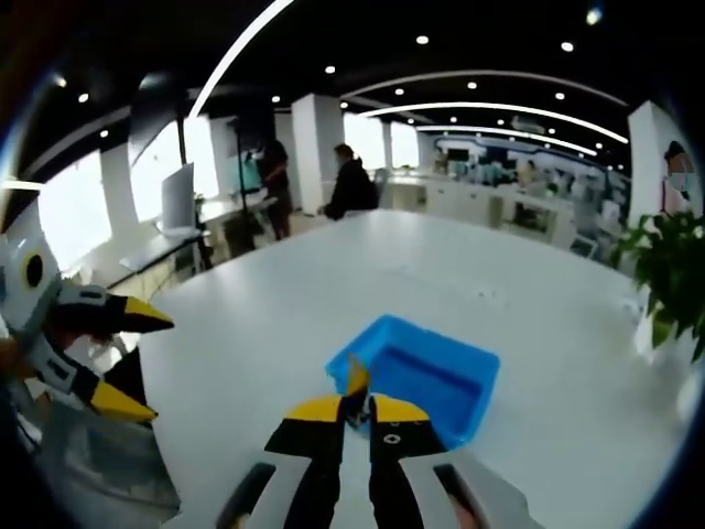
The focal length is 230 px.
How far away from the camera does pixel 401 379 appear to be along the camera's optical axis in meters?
0.279

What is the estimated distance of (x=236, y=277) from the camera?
57.9 cm

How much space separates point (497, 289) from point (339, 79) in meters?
3.762

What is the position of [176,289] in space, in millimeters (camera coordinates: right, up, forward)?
(-524, -27, 539)

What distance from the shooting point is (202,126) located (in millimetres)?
2654

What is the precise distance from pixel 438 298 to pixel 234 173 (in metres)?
1.750

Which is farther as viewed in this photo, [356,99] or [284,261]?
[356,99]

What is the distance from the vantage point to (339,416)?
7.9cm

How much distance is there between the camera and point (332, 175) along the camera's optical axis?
3564 mm

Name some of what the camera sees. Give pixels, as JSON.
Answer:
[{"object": "tweezers", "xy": [355, 378]}]

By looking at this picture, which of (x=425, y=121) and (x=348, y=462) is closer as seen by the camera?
(x=348, y=462)

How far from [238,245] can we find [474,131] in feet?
17.233

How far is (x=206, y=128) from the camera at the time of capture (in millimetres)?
2729

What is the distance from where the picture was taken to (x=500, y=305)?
40.1 centimetres

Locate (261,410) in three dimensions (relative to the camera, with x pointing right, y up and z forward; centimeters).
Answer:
(-11.8, -16.3, 24.4)

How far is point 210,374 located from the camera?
289mm

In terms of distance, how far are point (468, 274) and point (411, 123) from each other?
5785 millimetres

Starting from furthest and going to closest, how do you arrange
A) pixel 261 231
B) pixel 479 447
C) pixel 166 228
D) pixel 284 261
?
pixel 261 231, pixel 166 228, pixel 284 261, pixel 479 447
